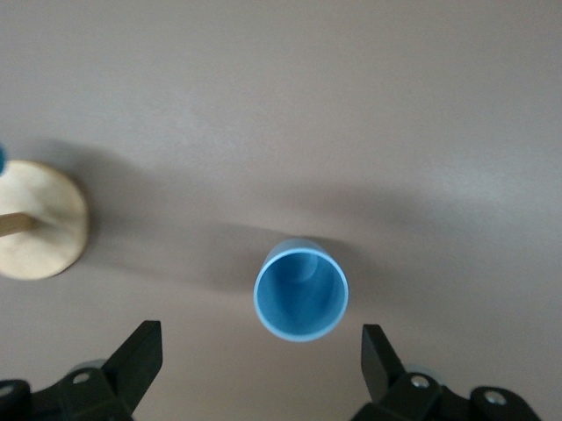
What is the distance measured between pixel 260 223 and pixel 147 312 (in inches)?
6.62

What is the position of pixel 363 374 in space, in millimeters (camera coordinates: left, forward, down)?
(-35, 146, 69)

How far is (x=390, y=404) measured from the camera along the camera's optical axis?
0.10m

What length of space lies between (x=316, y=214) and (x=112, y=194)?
226 millimetres

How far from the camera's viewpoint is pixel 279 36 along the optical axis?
0.35m

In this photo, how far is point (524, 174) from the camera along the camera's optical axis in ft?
1.23

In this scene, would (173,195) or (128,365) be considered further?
(173,195)

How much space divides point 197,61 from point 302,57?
0.11 meters

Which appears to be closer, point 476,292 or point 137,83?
point 137,83

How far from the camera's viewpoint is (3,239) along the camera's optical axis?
1.186 ft

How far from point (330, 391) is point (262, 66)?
1.254ft

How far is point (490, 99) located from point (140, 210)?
40.0 centimetres

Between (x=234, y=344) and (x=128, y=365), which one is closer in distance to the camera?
(x=128, y=365)

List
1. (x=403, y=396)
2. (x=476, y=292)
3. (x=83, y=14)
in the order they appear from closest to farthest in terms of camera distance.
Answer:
(x=403, y=396) < (x=83, y=14) < (x=476, y=292)

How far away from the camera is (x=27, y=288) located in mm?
387

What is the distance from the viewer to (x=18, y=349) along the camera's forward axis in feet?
1.30

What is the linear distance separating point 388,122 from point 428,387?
0.31 m

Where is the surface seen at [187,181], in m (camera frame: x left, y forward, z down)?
(0.105, 0.372, -0.035)

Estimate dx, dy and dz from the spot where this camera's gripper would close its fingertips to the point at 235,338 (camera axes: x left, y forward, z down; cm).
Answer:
(4.6, 23.4, 8.3)

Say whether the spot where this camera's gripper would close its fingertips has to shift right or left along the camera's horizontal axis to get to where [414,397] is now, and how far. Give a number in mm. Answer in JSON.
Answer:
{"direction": "right", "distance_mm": 49}

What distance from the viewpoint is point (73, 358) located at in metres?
0.40

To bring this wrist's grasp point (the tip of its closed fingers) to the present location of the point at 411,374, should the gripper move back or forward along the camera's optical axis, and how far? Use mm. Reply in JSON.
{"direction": "back", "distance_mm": 54}

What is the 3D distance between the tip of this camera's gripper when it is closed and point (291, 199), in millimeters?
227

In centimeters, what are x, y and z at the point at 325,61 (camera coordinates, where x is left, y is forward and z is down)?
(-4.4, 35.6, -16.0)

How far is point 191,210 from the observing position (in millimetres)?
376

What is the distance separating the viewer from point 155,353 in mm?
146

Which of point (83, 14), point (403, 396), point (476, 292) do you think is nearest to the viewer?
point (403, 396)
